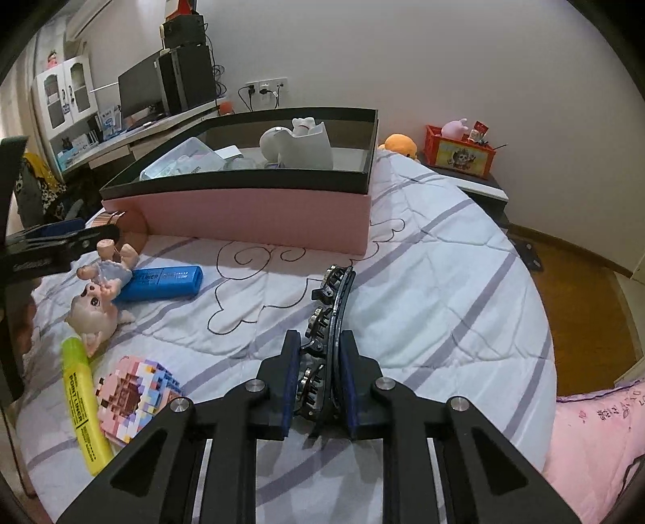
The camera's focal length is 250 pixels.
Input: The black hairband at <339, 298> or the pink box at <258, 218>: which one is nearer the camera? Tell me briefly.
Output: The black hairband, I think.
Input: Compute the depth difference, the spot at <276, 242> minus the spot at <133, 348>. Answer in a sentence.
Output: It's 53 mm farther away.
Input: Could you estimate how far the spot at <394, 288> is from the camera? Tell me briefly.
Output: Maybe 143 mm.
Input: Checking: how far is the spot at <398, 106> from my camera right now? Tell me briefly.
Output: About 985 mm from the camera.
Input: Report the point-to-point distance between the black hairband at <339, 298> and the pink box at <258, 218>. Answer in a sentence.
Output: It comes to 83 mm.
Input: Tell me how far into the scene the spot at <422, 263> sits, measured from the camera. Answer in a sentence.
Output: I'd estimate 156 mm.
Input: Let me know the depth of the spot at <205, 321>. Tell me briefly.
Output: Close to 137 mm.
